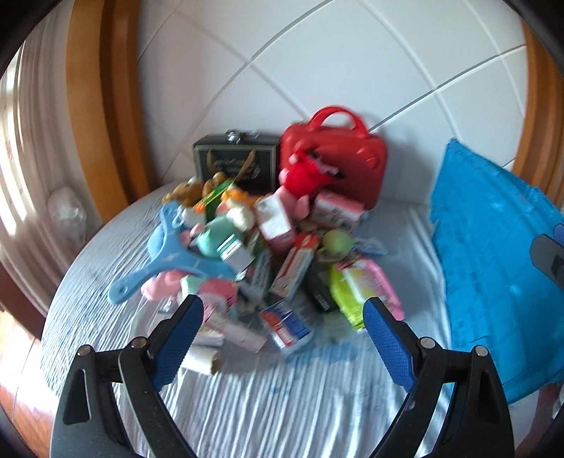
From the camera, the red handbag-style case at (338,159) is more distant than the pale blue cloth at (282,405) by twenty-five centimetres.
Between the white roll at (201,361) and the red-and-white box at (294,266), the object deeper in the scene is the red-and-white box.
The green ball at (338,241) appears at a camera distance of forty-four centimetres.
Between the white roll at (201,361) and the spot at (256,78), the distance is seventy-two centimetres.
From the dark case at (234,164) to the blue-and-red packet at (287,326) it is forty-nine centimetres.
